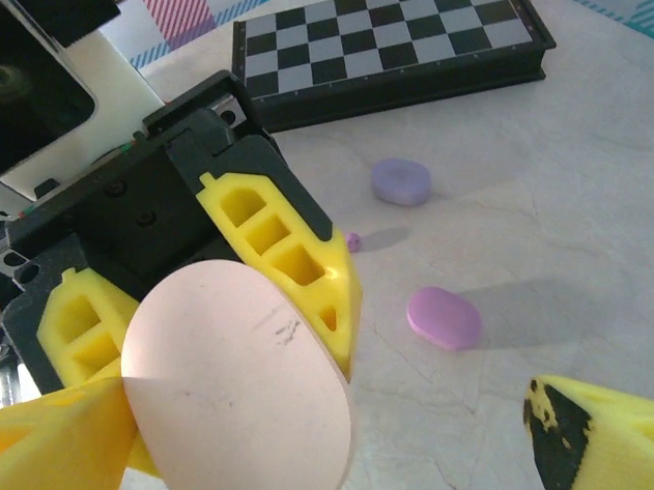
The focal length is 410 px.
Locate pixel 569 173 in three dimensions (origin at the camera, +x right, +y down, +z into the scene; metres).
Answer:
(0.235, -0.069, 0.393)

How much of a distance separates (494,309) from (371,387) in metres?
0.123

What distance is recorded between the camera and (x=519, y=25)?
446mm

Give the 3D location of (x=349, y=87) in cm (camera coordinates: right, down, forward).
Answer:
(2.5, -17.3, 44.6)

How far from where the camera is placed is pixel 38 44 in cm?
8.1

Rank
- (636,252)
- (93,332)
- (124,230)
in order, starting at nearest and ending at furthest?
1. (93,332)
2. (124,230)
3. (636,252)

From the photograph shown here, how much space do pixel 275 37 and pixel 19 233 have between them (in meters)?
0.477

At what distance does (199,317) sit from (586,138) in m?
0.449

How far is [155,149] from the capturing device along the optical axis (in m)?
0.120

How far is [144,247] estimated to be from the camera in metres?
0.139

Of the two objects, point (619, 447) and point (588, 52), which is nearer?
point (619, 447)

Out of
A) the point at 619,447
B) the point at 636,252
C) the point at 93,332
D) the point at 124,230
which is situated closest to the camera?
the point at 619,447

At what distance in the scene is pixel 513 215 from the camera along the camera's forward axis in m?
0.381

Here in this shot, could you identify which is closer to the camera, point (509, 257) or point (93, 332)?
point (93, 332)

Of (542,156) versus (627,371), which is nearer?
(627,371)

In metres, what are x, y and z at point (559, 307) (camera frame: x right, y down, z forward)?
(0.191, 0.051, 0.334)

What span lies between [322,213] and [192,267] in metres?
0.036

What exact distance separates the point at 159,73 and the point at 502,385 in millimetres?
594

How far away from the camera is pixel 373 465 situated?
30.1cm

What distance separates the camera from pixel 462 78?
0.449 metres

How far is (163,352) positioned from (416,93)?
1.446 feet

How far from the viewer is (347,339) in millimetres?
99

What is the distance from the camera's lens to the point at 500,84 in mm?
456
